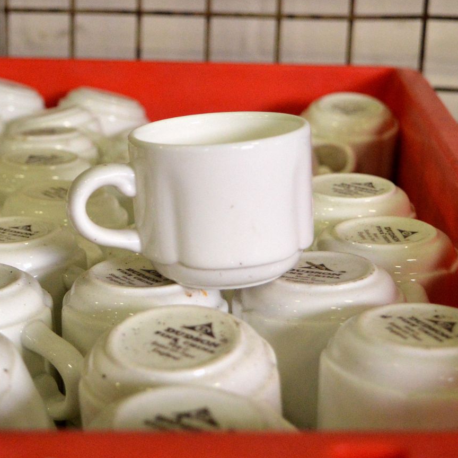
The white ceramic cup near (210, 197) — depth?
Answer:
It's roughly 60.1 centimetres from the lens.
Is the cup handle near (62, 365) or is the surface at (93, 452) the farther one from the camera?
Answer:
The cup handle near (62, 365) is the more distant one.
How much distance separates the camera from the surface at (420, 252)?
Answer:
Roughly 69.7 centimetres.
How far would I have to move to get from the surface at (134, 335) to the cup handle near (62, 365) in a straight line?
Answer:
4.1 centimetres or so.
Seen from the camera, which is farther off, the surface at (134, 335) or the surface at (40, 454)?
Answer:
Farther: the surface at (134, 335)
how far apart the white ceramic cup near (210, 197) and the surface at (40, 454)
Answer:
Estimated: 16.5 centimetres.
